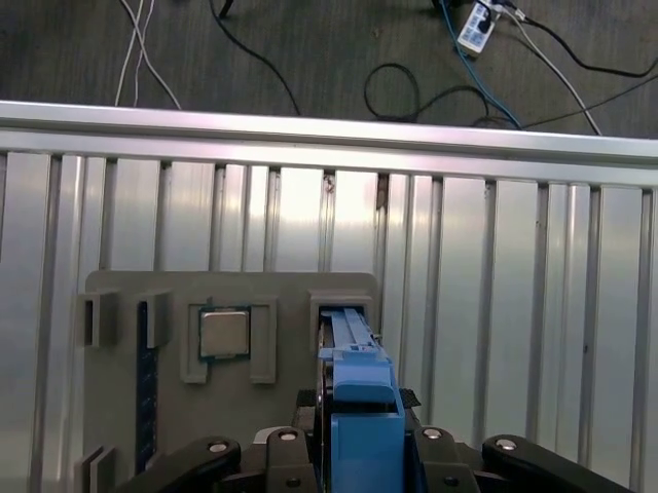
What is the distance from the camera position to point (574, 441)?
0.300 meters

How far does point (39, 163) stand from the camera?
0.971 ft

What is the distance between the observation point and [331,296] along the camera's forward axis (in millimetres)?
264

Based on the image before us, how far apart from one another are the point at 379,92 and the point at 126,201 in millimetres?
997

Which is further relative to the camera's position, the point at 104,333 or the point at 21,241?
the point at 21,241

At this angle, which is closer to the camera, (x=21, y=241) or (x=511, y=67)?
(x=21, y=241)

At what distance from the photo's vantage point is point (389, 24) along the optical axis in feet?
3.788

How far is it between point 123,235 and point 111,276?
0.031 meters

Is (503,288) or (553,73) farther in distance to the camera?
(553,73)

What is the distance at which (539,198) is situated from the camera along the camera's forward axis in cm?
30.7

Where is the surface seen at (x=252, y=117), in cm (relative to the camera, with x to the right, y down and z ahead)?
(-5.4, -9.8, 29.8)

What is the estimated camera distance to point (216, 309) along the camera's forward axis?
0.279 meters

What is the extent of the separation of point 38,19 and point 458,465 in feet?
5.029

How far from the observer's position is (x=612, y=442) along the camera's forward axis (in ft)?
0.985

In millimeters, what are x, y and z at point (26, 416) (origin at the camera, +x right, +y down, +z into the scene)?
(-218, 120, 292)

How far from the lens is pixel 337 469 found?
0.377 feet

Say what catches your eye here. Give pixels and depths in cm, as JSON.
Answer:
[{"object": "disk", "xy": [355, 350], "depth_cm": 14.3}, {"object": "processor chip", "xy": [224, 333], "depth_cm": 27.8}, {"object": "slatted aluminium table", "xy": [514, 258], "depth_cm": 30.2}, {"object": "grey slotted stand", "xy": [279, 291], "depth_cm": 28.8}]

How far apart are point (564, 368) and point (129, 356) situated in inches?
12.50
